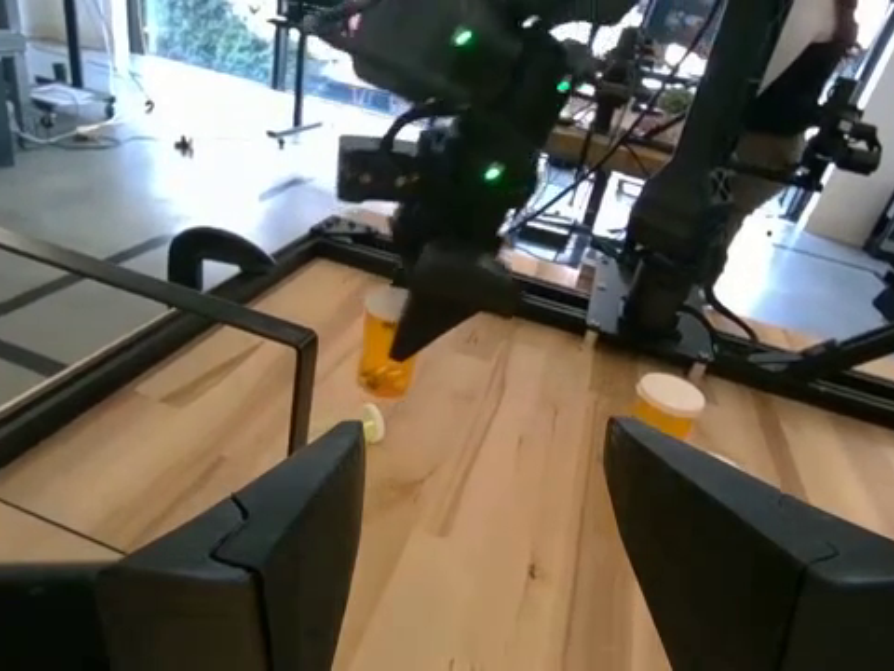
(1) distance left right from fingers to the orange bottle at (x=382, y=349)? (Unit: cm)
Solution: 4.3 cm left
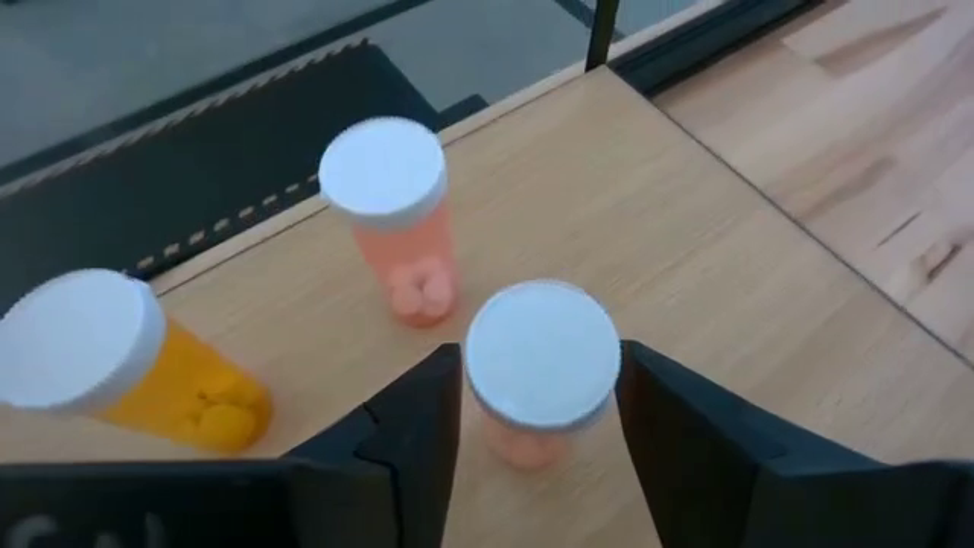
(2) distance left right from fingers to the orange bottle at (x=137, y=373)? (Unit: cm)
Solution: 7.3 cm left
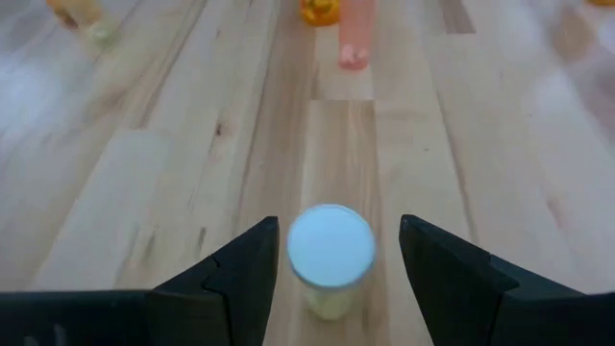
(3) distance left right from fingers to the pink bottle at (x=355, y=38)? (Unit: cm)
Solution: 2.0 cm right
